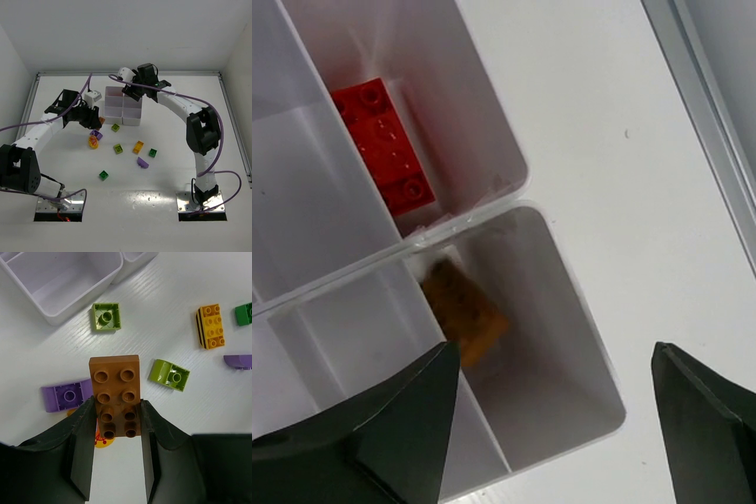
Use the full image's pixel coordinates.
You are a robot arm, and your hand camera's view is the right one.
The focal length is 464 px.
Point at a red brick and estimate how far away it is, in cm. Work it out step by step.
Position in the image: (385, 153)
Opposite edges: (355, 84), (412, 209)
Size in the image = sqrt((412 - 355)**2 + (209 - 84)**2) = 137 px
Actual size ~ 6.3 cm
Distance from the camera = focal length * actual size / size in the image = 464 * 6.3 / 137 = 21.3 cm
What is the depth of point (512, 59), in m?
0.296
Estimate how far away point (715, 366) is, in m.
0.372
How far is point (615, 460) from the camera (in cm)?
33.4
